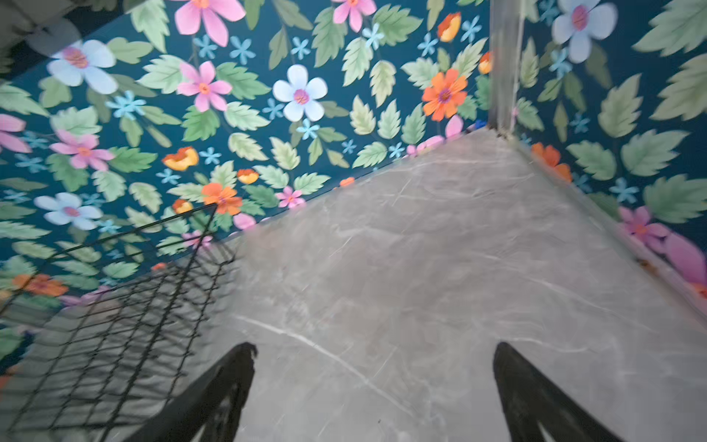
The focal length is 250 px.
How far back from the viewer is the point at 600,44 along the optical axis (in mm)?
283

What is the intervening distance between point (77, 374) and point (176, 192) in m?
0.358

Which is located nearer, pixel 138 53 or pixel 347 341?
pixel 347 341

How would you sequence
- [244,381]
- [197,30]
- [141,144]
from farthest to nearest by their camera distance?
[141,144] > [197,30] > [244,381]

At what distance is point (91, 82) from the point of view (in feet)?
1.187

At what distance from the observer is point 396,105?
0.470 m

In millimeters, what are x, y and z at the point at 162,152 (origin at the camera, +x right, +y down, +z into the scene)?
(-373, -102, 444)

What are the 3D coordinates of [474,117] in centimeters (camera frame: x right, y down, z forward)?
(21.5, -18.5, 51.5)

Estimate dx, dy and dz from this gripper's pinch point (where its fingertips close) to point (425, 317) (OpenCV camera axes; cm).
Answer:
(7.2, 7.3, 22.0)

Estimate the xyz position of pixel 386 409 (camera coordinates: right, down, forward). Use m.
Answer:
(0.018, 0.202, 0.271)

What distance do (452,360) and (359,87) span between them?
40.9 centimetres

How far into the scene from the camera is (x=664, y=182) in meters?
0.274

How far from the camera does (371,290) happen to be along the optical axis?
363 mm

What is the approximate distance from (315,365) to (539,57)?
0.527m

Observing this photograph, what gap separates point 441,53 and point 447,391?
18.22 inches

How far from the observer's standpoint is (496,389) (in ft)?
0.821

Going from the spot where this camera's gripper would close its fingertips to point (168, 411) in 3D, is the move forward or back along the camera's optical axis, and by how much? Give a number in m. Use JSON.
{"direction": "back", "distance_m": 0.035}

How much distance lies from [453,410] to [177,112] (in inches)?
21.67

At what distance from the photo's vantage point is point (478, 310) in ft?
0.981

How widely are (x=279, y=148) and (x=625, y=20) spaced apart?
1.622 ft

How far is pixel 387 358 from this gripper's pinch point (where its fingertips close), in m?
0.238

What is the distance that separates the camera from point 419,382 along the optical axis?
27.6 centimetres

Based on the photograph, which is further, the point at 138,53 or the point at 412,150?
the point at 412,150

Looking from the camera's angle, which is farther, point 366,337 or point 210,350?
point 210,350

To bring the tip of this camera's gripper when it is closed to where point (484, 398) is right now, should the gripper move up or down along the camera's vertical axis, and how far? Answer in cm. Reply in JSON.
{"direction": "down", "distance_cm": 12.5}

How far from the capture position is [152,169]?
1.509 ft

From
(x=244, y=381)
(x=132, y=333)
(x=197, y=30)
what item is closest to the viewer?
(x=244, y=381)
